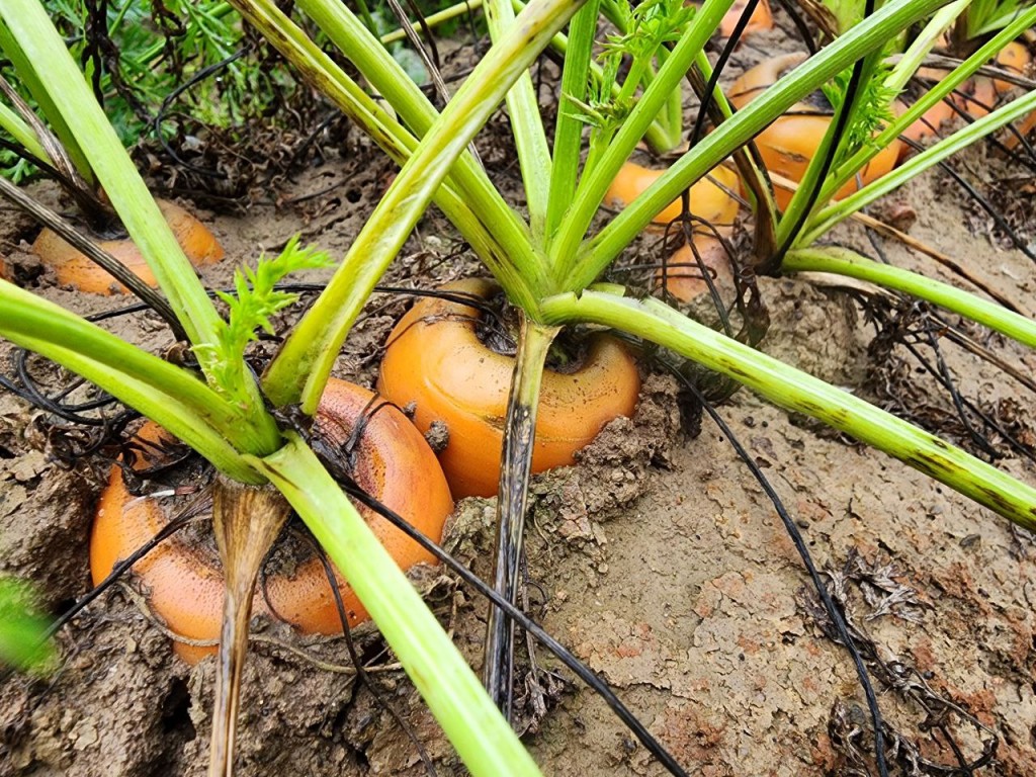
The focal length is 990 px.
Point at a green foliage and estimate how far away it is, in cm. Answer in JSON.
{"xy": [253, 314], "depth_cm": 15.4}
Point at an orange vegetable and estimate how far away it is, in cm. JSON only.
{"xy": [308, 585], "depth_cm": 18.0}
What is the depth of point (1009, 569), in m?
0.232
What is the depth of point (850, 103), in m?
0.211
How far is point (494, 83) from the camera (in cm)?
15.0
